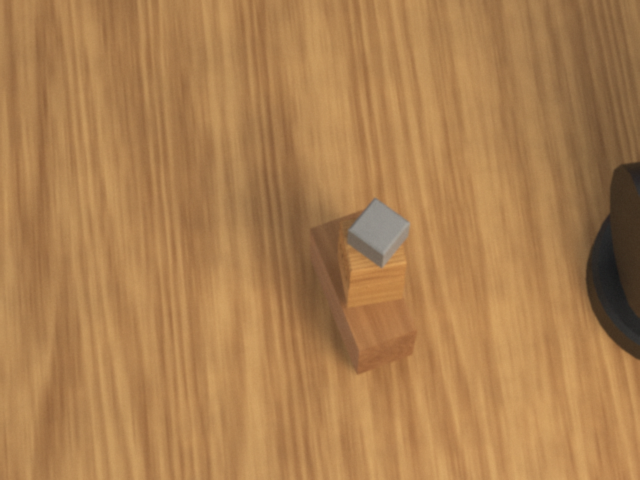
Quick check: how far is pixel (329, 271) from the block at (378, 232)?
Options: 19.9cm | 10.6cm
10.6cm
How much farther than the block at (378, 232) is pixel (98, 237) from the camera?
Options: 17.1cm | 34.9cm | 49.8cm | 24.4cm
17.1cm
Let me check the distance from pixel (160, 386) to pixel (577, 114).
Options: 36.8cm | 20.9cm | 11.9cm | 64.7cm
36.8cm
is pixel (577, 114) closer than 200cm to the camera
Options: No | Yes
Yes
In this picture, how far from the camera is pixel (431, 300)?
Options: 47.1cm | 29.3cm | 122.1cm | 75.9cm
122.1cm
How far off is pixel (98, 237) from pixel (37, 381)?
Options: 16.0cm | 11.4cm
11.4cm
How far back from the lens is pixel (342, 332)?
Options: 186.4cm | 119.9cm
119.9cm
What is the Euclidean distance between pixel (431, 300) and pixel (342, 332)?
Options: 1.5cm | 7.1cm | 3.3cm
7.1cm
